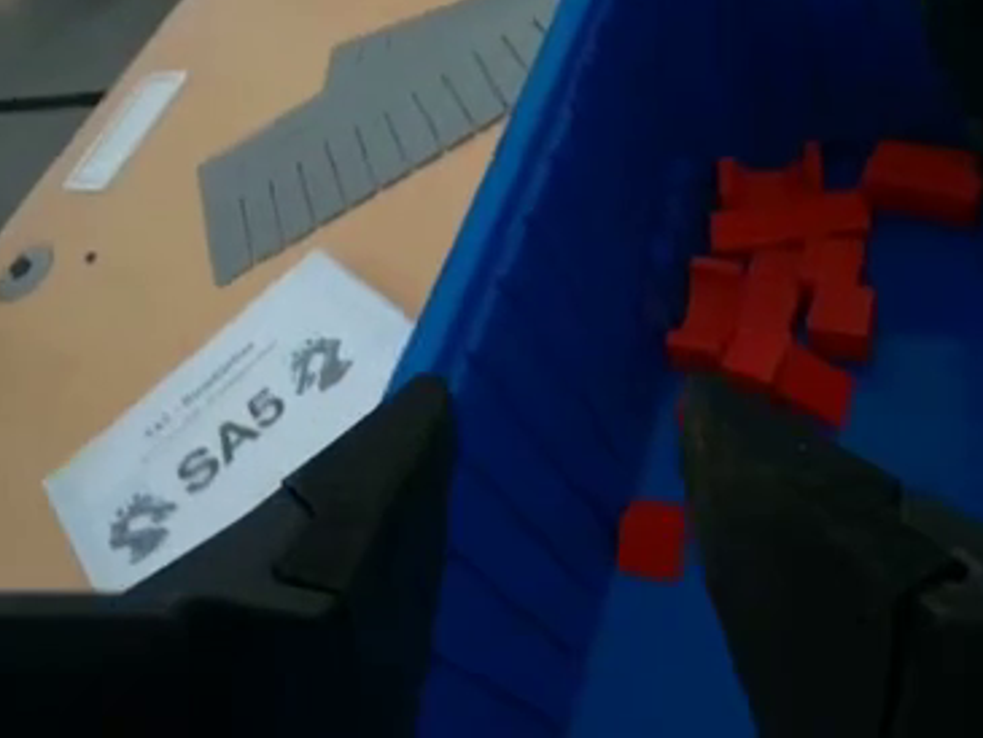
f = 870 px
On which side, left or right, of the fingers is the red block @ [655, 521]?
=> right
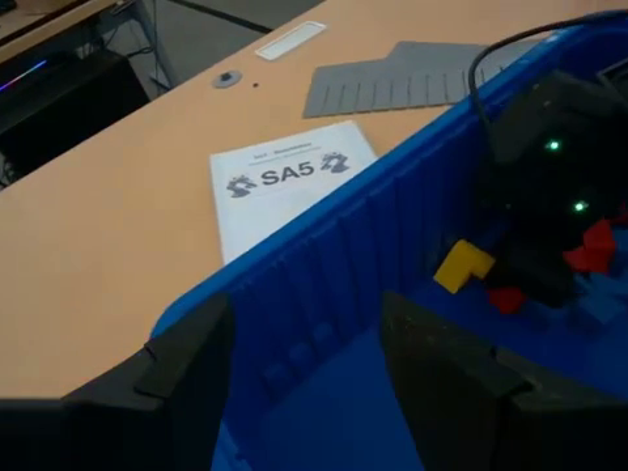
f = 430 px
On which side, left or right, of the fingers is the red block @ [506, 296]?
=> right
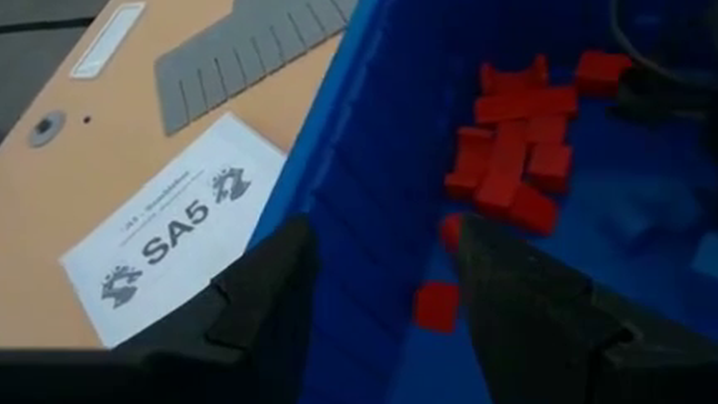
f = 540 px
On which side, left or right, of the fingers is the red block @ [436, 295]?
=> right
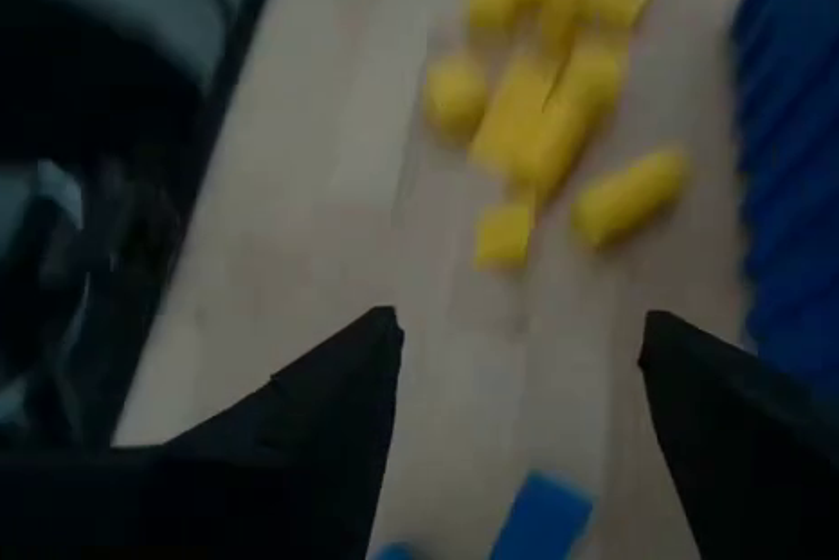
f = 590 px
On which side, left or right, of the fingers is the yellow block @ [625, 198]?
=> right
